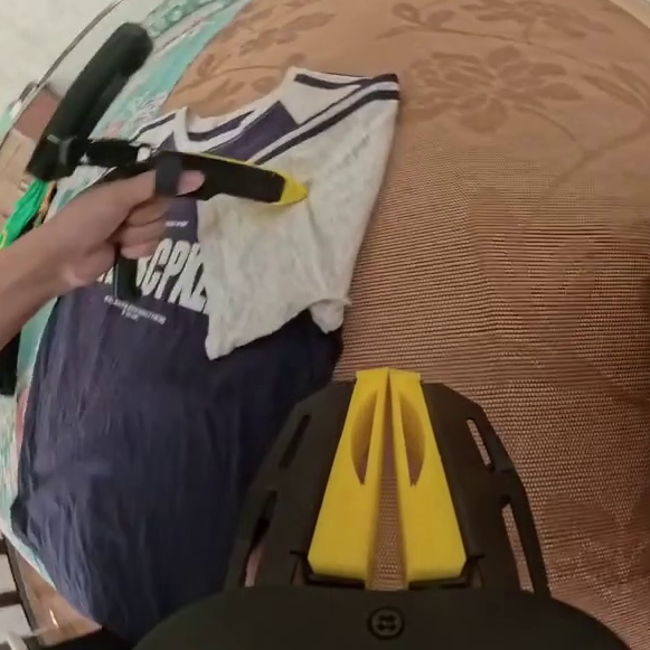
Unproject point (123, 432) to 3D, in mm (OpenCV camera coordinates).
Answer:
(-203, 95, 271)

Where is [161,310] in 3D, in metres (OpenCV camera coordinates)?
(-0.161, -0.019, 0.296)

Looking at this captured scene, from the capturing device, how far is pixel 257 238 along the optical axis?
26.3cm

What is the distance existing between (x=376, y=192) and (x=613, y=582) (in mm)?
316

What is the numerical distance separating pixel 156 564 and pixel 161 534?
0.034 m

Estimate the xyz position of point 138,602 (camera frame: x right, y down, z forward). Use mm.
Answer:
(-204, 255, 207)

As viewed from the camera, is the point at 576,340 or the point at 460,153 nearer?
the point at 576,340

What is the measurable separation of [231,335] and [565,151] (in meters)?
0.300

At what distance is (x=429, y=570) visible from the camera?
4.9 cm

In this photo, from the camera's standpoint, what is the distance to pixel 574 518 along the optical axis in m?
0.119

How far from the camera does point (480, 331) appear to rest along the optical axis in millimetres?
175

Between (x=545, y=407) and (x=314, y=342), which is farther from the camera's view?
(x=314, y=342)

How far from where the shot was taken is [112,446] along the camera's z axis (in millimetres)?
273

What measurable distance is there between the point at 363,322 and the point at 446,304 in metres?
0.056

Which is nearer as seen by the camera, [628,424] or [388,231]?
[628,424]

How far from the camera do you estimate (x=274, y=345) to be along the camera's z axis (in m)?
0.227

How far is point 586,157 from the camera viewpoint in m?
0.176

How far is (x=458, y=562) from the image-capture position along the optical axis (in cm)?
4.9

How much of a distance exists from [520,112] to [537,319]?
0.195 m

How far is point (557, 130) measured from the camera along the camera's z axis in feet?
0.630

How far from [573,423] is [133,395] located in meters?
0.359
